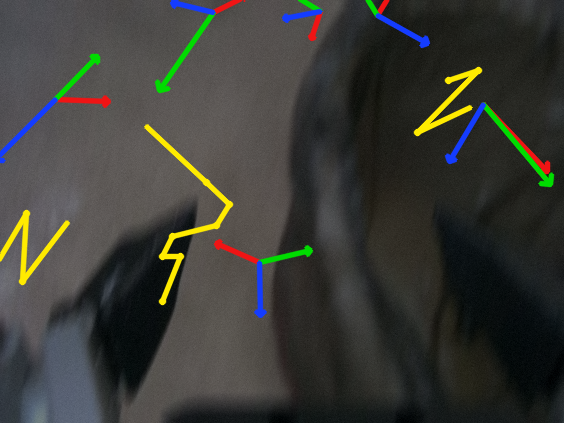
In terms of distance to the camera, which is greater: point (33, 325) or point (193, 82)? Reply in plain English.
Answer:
Comparing point (33, 325) with point (193, 82), the object at greater depth is point (193, 82).
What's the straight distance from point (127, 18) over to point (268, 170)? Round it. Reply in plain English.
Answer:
The vector from point (127, 18) to point (268, 170) has a length of 29 cm.
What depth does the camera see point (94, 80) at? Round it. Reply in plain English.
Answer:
From where the picture was taken, point (94, 80) is about 37 cm away.
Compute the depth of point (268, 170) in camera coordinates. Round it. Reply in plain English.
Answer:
Relative to the camera, point (268, 170) sits at a depth of 38 cm.
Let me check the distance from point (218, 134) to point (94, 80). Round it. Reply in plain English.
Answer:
The estimated distance from point (94, 80) to point (218, 134) is 17 cm.
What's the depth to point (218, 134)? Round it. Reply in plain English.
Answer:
Point (218, 134) appears at a camera distance of 38 cm.
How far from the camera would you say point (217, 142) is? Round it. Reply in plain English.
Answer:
The distance from the camera to point (217, 142) is 38 cm.
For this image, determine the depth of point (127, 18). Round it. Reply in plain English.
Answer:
The camera sees point (127, 18) at a depth of 43 cm.
